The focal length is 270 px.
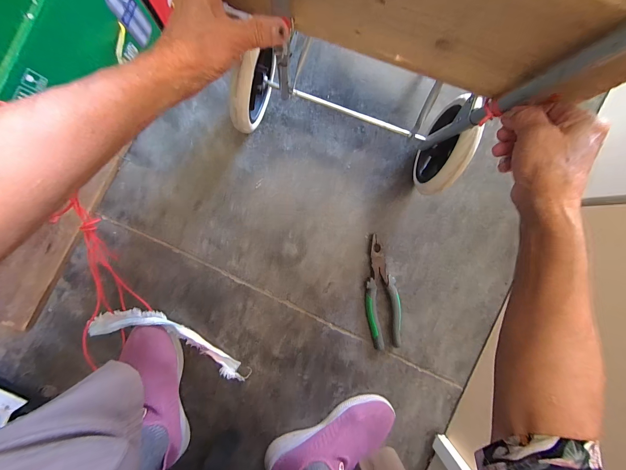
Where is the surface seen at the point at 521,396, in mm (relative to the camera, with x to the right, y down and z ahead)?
(181, 141, 231)

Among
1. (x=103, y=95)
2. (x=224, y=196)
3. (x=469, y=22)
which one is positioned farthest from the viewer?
(x=224, y=196)

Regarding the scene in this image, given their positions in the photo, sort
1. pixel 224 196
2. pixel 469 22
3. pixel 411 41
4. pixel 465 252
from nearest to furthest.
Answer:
pixel 469 22, pixel 411 41, pixel 224 196, pixel 465 252

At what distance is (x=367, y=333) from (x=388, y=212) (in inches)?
8.89

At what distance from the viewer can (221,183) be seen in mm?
460

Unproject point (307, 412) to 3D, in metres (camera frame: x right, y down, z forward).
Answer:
(-0.010, 0.327, 0.490)

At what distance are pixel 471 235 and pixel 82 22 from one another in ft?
2.109

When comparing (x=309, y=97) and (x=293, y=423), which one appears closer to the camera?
(x=309, y=97)

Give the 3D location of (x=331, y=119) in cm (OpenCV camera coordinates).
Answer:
(3.2, -20.6, 47.2)

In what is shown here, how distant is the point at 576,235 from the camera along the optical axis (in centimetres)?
21.4

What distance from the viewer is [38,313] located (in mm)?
434

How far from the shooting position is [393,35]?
238 millimetres

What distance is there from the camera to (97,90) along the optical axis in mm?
174

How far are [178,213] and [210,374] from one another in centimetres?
29.5

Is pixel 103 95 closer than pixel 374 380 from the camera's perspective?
Yes

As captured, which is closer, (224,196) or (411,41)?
(411,41)

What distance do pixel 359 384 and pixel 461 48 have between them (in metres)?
0.519

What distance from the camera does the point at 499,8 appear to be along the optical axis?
0.186 m

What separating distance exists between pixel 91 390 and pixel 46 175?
20.6 cm

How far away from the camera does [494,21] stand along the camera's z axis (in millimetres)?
196

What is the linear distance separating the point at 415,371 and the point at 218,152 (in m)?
0.544

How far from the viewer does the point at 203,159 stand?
0.456m

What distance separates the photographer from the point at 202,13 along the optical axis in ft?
0.703
